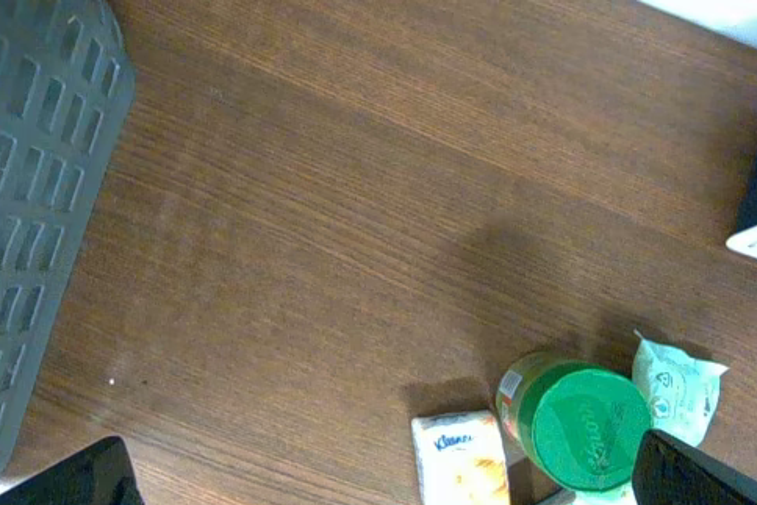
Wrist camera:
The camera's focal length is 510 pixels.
Q1. Before grasping the dark grey basket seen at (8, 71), what lateral and vertical alignment move is needed (inches)?
A1. left 6.4 inches, up 2.3 inches

Q2. What is the forward (approach-axis) distance from the jaw tips to the dark grey basket (inches)?
A2. 6.5 inches

